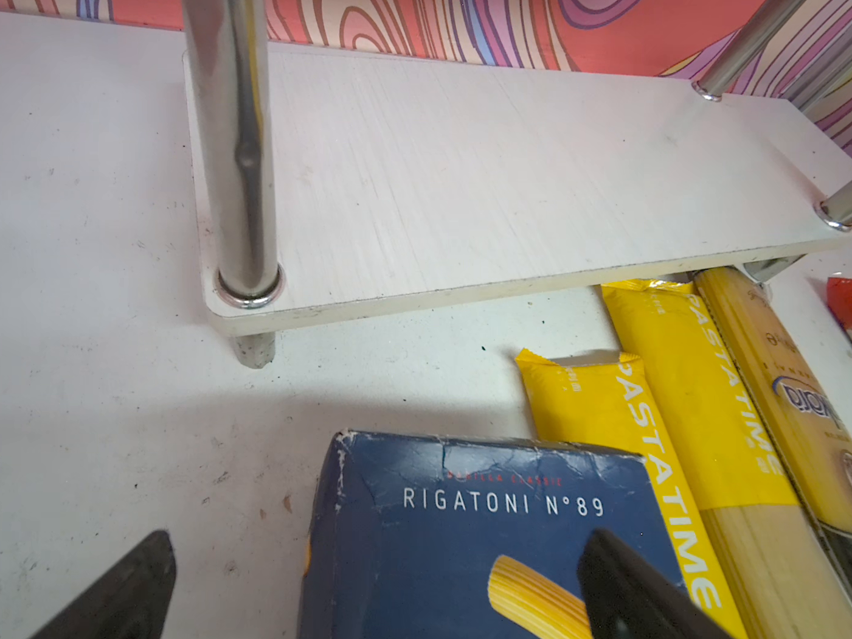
gripper line-up move for the rigatoni box @ (x=452, y=567) - Right by 1.1 inches, then down by 2.0 inches.
the rigatoni box @ (x=452, y=567) offset from the jaw tips along pointing direction - 1.3 inches.
